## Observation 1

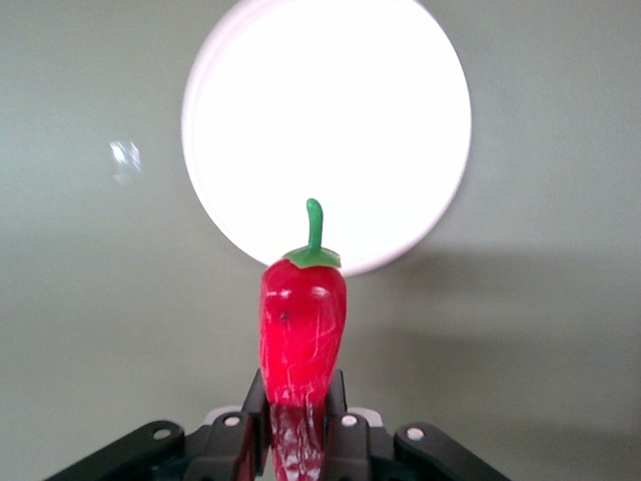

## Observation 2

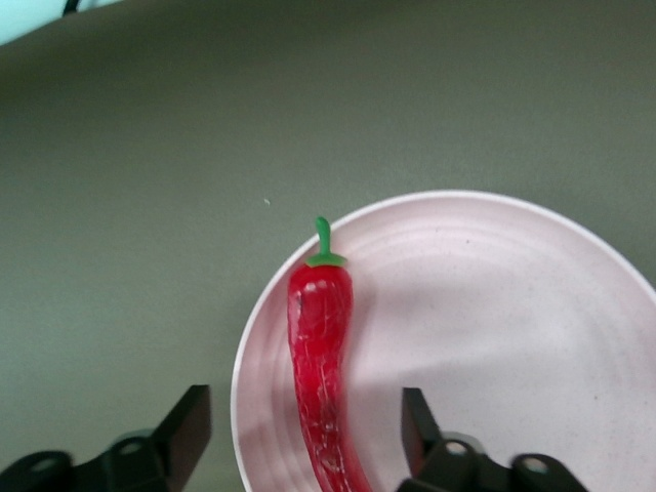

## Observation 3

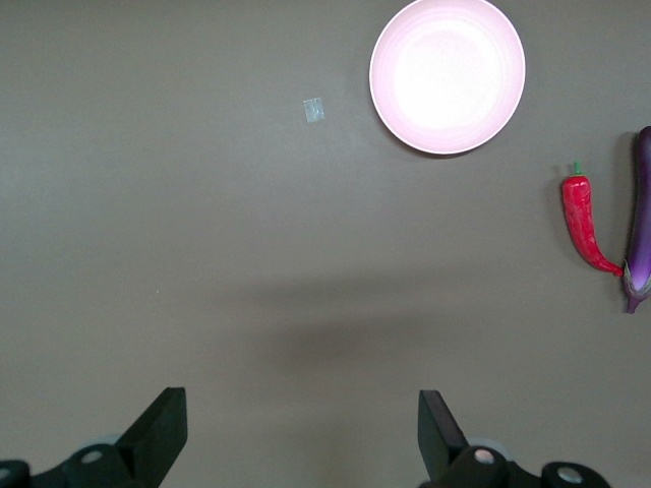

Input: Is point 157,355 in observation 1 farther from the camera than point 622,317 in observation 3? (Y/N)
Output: N
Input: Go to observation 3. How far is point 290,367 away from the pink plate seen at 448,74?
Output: 0.466 metres
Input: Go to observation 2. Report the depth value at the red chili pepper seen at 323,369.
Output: 0.176 metres
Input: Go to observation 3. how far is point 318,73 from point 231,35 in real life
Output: 0.128 metres
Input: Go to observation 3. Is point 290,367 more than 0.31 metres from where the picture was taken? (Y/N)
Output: Y
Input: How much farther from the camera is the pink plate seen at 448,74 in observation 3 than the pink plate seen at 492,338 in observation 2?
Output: 0.330 metres
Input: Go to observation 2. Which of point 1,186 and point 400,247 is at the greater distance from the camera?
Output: Point 1,186
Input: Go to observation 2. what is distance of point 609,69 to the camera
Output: 0.186 metres
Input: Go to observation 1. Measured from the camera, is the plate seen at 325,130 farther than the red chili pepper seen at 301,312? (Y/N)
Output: Y
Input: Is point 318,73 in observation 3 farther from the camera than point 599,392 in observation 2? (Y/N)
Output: Y
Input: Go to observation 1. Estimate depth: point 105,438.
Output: 0.358 metres
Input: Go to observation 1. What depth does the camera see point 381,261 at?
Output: 0.262 metres
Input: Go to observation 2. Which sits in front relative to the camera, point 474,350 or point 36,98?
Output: Point 474,350
